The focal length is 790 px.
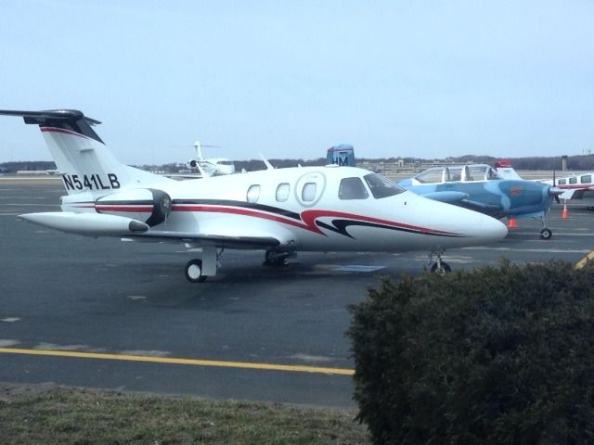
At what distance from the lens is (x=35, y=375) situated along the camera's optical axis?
8.49 m

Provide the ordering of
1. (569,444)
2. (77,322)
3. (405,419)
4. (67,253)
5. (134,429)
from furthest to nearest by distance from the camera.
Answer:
1. (67,253)
2. (77,322)
3. (134,429)
4. (405,419)
5. (569,444)

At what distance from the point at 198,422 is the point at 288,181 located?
33.0ft

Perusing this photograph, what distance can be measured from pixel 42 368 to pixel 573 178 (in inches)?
1446

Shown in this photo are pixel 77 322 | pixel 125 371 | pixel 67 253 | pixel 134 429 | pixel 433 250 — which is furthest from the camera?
pixel 67 253

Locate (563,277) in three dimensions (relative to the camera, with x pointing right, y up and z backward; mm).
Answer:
(1625, -336, -4840)

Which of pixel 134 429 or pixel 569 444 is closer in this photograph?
pixel 569 444

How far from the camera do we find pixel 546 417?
156 inches

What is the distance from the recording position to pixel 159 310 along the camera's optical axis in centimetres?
1254

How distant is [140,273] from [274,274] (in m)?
2.86

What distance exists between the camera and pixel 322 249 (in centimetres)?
1587

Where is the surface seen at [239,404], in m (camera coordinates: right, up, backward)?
(-0.50, -1.59, -6.93)

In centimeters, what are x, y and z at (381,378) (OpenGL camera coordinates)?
(54, -99, -502)

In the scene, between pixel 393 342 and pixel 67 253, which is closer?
pixel 393 342

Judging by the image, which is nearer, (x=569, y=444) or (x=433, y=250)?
(x=569, y=444)

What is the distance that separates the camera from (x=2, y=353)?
9.59 m

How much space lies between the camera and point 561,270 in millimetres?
4980

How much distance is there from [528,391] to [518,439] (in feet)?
0.82

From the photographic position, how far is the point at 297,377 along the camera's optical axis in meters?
8.27

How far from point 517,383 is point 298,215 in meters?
11.5

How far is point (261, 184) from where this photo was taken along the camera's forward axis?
1622cm

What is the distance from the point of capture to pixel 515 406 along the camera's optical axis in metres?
4.14

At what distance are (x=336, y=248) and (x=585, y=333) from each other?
37.9ft
